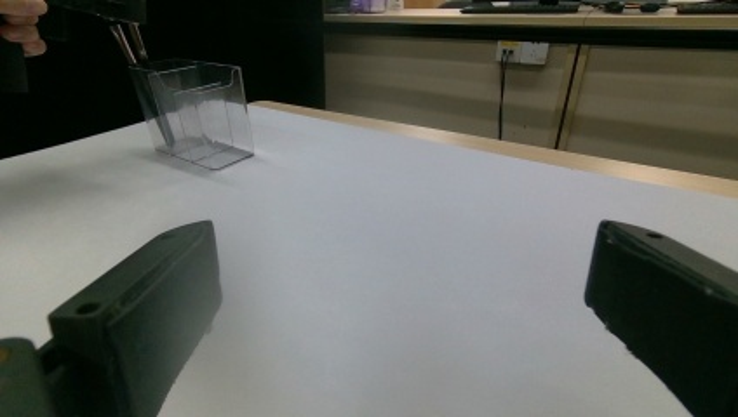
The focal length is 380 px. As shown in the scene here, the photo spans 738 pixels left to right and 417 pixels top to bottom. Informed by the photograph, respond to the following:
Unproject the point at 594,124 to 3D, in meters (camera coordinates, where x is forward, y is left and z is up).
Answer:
(1.347, -0.810, 0.301)

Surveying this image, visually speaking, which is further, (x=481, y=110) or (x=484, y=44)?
(x=481, y=110)

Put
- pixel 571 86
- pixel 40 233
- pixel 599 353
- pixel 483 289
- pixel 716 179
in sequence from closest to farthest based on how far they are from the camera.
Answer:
pixel 599 353, pixel 483 289, pixel 40 233, pixel 716 179, pixel 571 86

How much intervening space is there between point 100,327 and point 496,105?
1572 millimetres

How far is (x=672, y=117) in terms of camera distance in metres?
1.219

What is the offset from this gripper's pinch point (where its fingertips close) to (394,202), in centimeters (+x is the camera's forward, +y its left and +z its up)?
(23.0, -1.5, 1.2)

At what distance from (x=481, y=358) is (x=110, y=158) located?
1.555 ft

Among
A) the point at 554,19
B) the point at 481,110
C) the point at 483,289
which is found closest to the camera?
the point at 483,289

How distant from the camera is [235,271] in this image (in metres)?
0.264

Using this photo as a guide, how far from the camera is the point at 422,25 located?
1138 millimetres

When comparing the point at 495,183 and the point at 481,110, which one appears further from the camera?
the point at 481,110

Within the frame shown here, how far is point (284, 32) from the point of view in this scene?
1.222 metres

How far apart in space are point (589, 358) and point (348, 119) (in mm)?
513

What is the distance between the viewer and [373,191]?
36.2cm

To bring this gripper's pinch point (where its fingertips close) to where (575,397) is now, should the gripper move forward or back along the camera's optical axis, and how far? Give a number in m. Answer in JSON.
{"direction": "forward", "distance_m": 0.063}

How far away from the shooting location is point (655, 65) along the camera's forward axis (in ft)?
3.884

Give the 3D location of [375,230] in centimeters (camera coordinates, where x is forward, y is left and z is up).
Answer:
(30.4, -0.6, -1.8)

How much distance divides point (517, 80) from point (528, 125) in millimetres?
177

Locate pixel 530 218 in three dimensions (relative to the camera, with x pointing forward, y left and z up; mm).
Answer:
(312, -134, -8)

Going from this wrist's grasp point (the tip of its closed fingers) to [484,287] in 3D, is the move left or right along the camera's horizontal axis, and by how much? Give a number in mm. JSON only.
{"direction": "right", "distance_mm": 66}

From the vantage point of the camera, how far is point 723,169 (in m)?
1.212

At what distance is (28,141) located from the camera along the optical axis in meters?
0.706

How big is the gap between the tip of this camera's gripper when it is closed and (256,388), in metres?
0.128

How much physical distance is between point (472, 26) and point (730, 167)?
3.130 ft

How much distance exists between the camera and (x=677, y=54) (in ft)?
3.764

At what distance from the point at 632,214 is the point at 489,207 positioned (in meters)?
0.114
